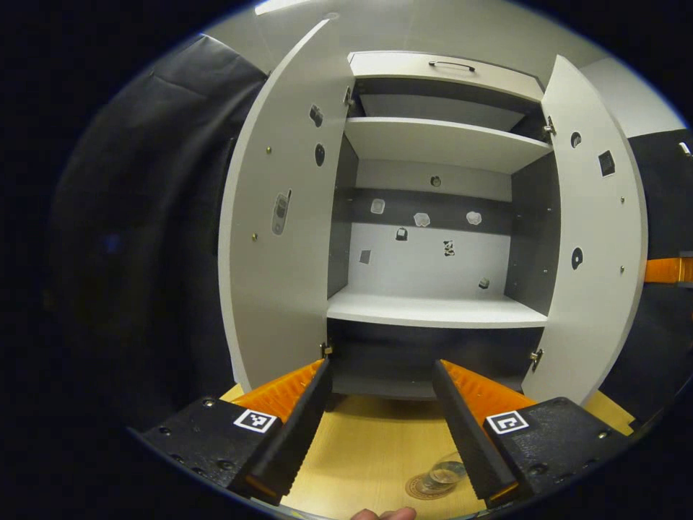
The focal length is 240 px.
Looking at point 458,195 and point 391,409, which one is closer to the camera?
point 391,409

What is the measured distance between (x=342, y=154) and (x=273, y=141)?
12.83 inches

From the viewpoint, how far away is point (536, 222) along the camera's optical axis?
410mm

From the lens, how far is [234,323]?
0.563 feet

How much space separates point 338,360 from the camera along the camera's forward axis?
528 mm

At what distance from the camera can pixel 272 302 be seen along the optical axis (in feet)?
0.770

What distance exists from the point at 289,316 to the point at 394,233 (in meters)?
0.457

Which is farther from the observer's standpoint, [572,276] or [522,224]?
[522,224]

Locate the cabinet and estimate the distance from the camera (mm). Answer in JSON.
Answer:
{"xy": [436, 311], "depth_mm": 435}

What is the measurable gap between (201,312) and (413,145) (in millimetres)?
845

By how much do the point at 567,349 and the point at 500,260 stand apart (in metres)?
0.407

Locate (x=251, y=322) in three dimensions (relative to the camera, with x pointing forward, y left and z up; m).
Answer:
(0.195, 0.090, -0.064)

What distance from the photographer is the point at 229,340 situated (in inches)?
6.86

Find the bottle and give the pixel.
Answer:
(445, 474)

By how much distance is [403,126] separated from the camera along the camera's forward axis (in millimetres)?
410

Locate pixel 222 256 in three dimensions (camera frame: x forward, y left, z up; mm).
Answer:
(167, 100, 3)

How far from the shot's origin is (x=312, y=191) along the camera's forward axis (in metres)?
0.309

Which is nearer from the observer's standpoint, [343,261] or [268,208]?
[268,208]

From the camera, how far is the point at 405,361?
0.522 meters
